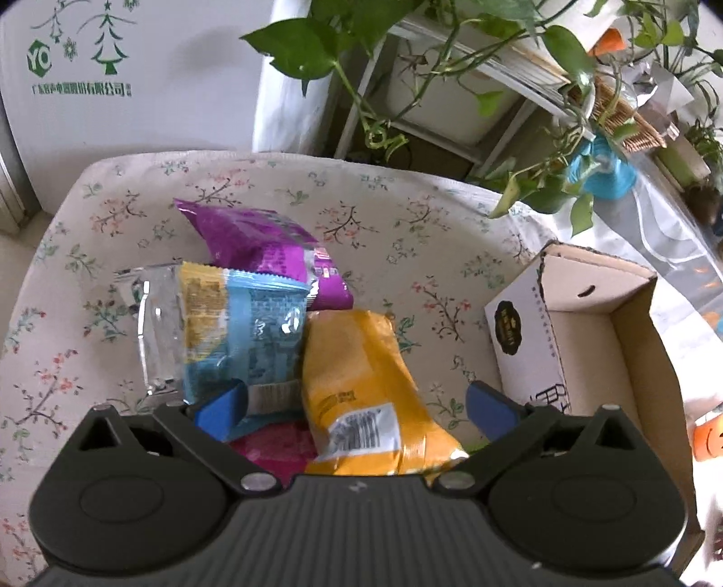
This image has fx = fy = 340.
What distance is there between the point at column 512, row 216 and the point at column 109, row 393?
(A) 77.2 centimetres
(B) 43.5 centimetres
B
How far away does the point at column 192, row 342 sit from the point where this was shot?
(A) 13.3 centimetres
(B) 6.3 centimetres
(C) 59.1 centimetres
(D) 28.0 centimetres
A
Which sits closer to the camera, the point at column 109, row 393 or the point at column 448, row 210, in this frame?
(A) the point at column 448, row 210
(B) the point at column 109, row 393
B
If I'm looking through this camera, how far away is the point at column 95, row 297?
(A) 17.9 centimetres
(B) 11.3 centimetres
A
I need the actual distance from the point at column 380, row 372 to the point at column 95, row 297, not the on-screen one.
(A) 40.9 centimetres
(B) 19.6 centimetres
(C) 9.4 centimetres
B
Under 6 centimetres from the camera, the point at column 380, row 372?
(A) No
(B) Yes
A
depth from camera for the point at column 512, row 216
(A) 37.6 centimetres
(B) 18.8 centimetres
A
